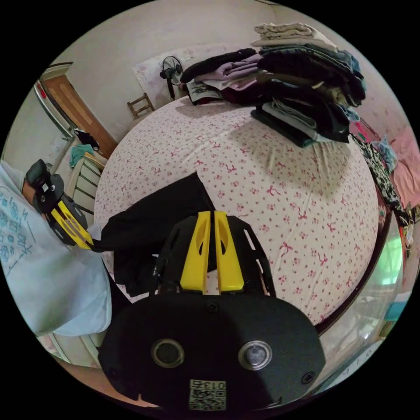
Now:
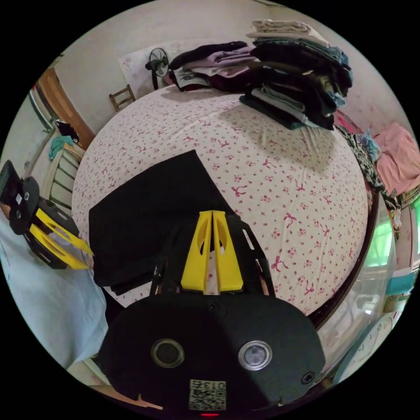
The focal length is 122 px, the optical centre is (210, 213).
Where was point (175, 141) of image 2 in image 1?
[186, 164]
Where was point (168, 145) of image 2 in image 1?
[180, 169]
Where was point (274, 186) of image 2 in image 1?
[274, 214]
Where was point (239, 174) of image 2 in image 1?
[242, 202]
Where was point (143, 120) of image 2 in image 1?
[158, 138]
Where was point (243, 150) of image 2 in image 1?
[248, 175]
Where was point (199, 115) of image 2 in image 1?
[210, 134]
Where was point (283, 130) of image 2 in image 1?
[294, 148]
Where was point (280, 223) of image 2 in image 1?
[274, 252]
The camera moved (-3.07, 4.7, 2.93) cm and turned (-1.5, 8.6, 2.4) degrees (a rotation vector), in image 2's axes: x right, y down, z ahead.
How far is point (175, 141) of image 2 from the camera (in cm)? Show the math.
Match in image 1: (186, 164)
Lens distortion: too large to triangulate
Estimated depth ≈ 28.5 cm
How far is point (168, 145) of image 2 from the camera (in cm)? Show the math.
Match in image 1: (180, 169)
Lens distortion: too large to triangulate
Estimated depth ≈ 28.1 cm
